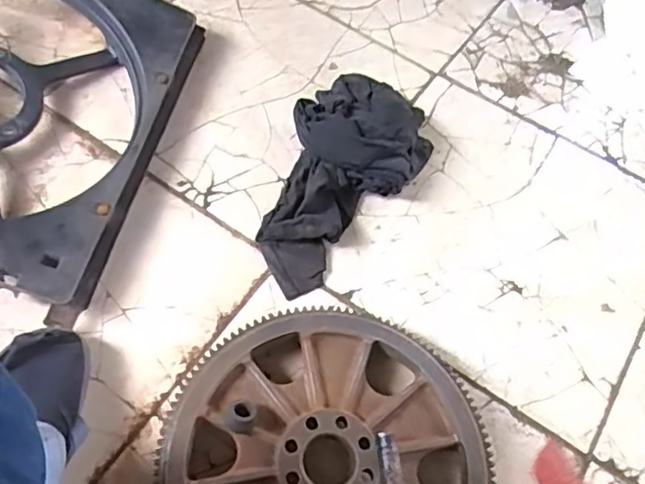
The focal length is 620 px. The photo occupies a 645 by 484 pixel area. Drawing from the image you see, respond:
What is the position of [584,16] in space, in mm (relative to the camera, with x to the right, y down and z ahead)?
(426, -365, 1003)

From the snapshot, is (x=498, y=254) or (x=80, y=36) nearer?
(x=498, y=254)

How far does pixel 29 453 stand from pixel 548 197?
67.4 centimetres

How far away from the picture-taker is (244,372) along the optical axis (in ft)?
2.070

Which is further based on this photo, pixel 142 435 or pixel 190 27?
pixel 190 27

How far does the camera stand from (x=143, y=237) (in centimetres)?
74.7

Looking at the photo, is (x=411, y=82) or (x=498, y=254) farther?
(x=411, y=82)

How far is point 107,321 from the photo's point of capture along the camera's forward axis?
0.687 m

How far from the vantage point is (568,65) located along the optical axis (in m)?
0.951

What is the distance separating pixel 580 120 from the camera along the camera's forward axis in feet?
2.937

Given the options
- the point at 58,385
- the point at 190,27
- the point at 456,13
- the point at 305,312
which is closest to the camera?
the point at 58,385

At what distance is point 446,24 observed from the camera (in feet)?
3.171

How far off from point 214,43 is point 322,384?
0.553 m

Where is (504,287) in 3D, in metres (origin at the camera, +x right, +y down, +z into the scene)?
(0.221, 0.055, 0.751)

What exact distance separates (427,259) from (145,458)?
391mm

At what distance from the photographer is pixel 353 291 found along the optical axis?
28.82 inches

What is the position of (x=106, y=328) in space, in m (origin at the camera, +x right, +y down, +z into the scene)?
(-0.238, 0.096, 0.681)

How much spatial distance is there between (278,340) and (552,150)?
1.580 ft

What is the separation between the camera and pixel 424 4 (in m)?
0.993

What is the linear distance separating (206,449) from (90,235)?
27.1cm

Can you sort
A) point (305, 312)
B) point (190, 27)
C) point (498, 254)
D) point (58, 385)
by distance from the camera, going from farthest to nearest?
point (190, 27), point (498, 254), point (305, 312), point (58, 385)

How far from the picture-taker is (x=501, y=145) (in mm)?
869

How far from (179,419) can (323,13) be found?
2.192ft
